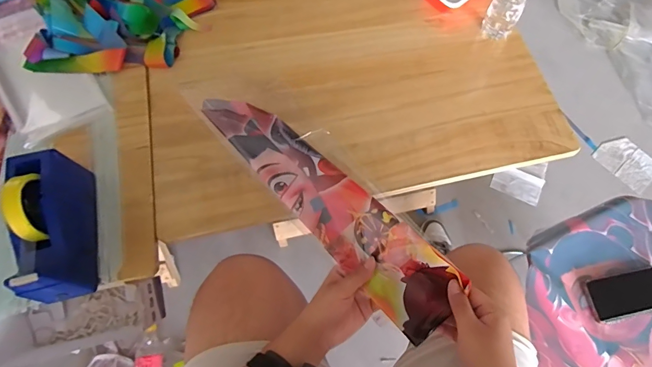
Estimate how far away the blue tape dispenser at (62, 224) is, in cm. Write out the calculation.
Opposite edges: (52, 149), (51, 303)
True span: about 23.1 cm
Span in pixels = sqrt((52 - 51)^2 + (303 - 149)^2) = 154 px
Focal length: about 380 px
Depth = focal length * true span / span in pixels = 380 * 23.1 / 154 = 57.0 cm
